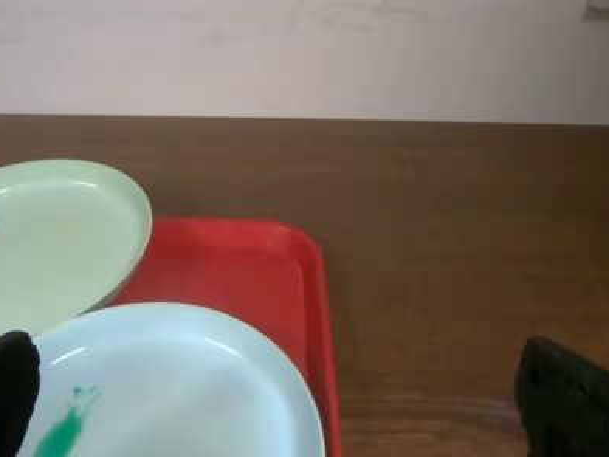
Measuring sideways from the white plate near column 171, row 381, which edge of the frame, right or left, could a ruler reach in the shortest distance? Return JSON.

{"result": "left"}

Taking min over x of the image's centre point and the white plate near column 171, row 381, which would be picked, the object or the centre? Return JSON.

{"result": "the object"}

